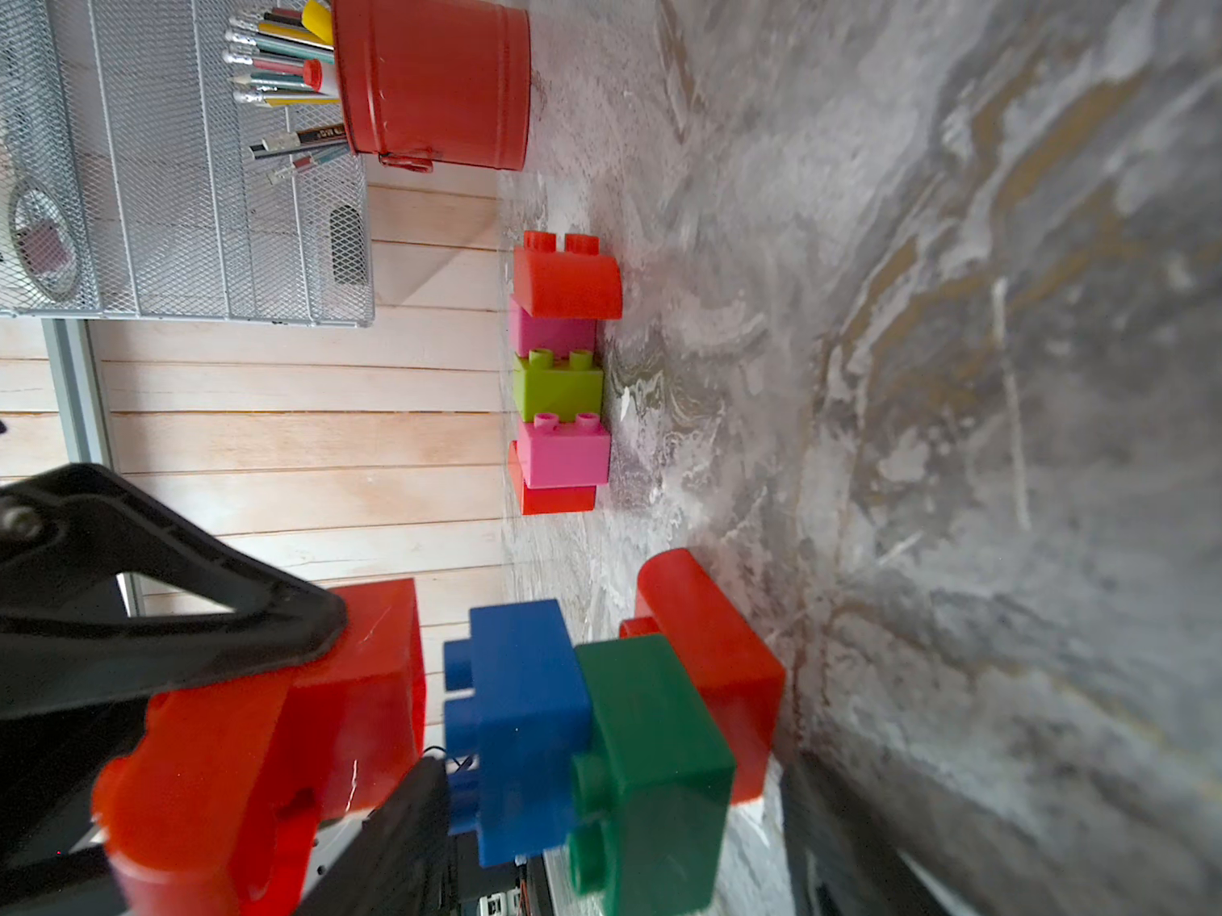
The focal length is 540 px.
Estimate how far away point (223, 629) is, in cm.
9.6
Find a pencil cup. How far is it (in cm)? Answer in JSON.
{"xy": [435, 82], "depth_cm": 34.1}
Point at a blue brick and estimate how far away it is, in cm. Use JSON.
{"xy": [524, 720], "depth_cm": 8.2}
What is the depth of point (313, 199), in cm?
50.1
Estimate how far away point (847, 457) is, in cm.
8.6
